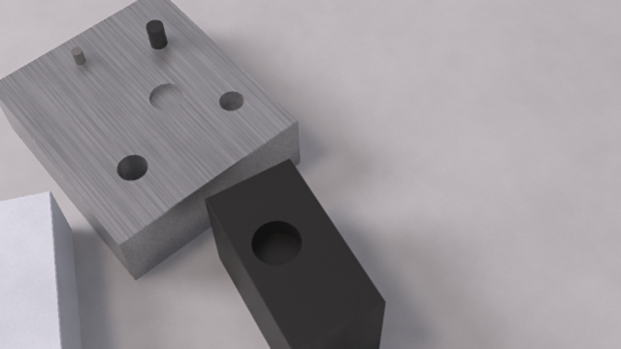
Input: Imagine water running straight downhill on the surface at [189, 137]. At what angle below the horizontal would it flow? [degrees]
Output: 0
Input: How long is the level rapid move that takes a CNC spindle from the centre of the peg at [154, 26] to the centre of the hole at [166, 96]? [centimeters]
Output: 3.7
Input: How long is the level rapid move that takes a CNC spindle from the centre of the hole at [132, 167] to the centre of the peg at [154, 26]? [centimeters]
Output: 7.9
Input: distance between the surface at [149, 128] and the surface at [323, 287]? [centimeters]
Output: 12.9
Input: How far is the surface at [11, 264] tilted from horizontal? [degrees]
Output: 0
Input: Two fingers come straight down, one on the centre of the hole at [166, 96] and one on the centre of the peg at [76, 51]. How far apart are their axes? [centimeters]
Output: 5.3
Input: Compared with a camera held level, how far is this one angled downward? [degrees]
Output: 57
